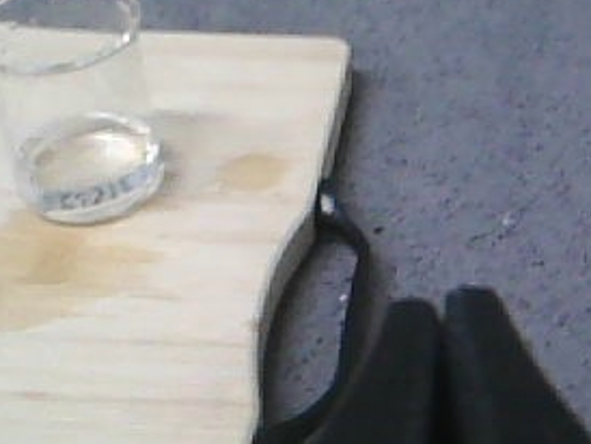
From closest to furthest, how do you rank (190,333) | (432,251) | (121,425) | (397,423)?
(397,423), (121,425), (190,333), (432,251)

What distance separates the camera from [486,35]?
44.2 centimetres

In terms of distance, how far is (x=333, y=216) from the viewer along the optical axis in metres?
0.347

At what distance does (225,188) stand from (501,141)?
0.347 feet

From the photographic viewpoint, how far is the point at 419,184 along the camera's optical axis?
0.372 meters

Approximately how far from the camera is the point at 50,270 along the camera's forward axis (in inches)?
13.05

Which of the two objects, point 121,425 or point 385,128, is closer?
point 121,425

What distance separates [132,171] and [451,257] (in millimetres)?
105

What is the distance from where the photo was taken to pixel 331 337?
323mm

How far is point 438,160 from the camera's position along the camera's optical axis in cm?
38.1

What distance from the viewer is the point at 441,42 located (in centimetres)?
44.1

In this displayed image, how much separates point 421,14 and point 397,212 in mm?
132

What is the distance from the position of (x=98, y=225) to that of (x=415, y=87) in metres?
0.140

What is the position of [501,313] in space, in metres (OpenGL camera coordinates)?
(0.021, -0.010, -0.109)

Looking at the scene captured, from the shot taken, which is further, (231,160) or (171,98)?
(171,98)

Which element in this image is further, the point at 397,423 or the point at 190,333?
the point at 190,333

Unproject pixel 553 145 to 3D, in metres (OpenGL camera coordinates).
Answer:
(0.094, 0.027, -0.381)

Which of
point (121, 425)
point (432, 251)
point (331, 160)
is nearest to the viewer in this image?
point (121, 425)

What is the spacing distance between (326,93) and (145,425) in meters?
0.150

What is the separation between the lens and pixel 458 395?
0.093 m

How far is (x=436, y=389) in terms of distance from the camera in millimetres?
94

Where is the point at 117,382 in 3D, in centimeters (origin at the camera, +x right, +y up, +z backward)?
(-4.5, -4.1, -29.6)
